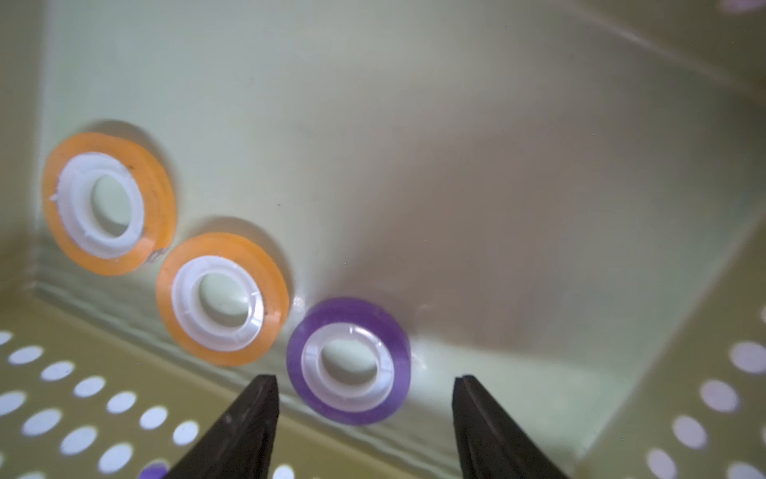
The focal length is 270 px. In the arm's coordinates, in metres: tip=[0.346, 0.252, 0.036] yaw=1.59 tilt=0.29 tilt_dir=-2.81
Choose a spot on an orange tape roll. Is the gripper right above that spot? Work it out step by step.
Orange tape roll: pixel (91, 155)
Going straight down, the gripper lands at: (377, 358)
Gap right in the image ≈ -0.116 m
Gap up in the image ≈ 0.078 m
Image right, in the arm's axes = (cos(yaw), sin(yaw)) = (cos(1.59), sin(1.59)) = (-0.019, 1.000)
Image up, in the arm's axes = (-sin(yaw), cos(yaw)) = (-1.000, -0.019)
Move = gap right × image right + gap up × image up = -0.116 × (-0.019, 1.000) + 0.078 × (-1.000, -0.019) = (-0.076, -0.117) m
New position = tip + move = (0.346, 0.252) + (-0.076, -0.117) = (0.270, 0.135) m
Distance to move = √((-0.076)² + (-0.117)²) = 0.140 m
Lined up (within 0.02 m)? 0.140 ≥ 0.02, so no
